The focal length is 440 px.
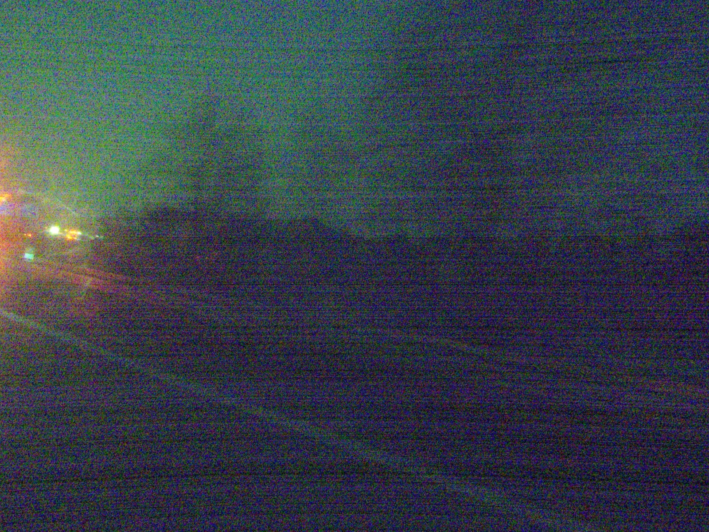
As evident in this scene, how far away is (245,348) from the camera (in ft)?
29.0

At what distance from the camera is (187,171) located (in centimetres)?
1654

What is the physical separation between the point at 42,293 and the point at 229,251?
20.1 feet

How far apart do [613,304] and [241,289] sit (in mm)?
12723

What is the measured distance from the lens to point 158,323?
33.4 ft

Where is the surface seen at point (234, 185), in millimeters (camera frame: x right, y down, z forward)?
(-4758, -3062, 17183)

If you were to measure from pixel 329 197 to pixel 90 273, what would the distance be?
8.04 m

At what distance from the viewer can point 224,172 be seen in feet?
50.9

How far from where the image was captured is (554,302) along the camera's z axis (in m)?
12.2

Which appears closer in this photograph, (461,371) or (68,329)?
(461,371)

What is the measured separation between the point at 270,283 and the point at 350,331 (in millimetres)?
10468

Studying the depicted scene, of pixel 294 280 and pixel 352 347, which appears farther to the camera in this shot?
pixel 294 280

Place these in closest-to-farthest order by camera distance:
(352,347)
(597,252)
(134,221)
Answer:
(352,347) → (597,252) → (134,221)

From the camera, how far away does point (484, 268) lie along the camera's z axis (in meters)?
11.1

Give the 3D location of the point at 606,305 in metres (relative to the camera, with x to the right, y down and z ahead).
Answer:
(6.01, 0.91, 10.62)

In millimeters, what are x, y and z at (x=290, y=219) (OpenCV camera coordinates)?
(-2237, -1540, 15150)

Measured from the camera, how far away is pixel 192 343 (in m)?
9.21

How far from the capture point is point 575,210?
12742 millimetres

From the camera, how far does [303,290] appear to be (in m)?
15.5

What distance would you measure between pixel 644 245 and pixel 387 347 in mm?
7343

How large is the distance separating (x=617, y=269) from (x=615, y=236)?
1.26 metres

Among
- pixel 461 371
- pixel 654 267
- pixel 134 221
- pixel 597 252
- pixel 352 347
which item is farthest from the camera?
pixel 134 221
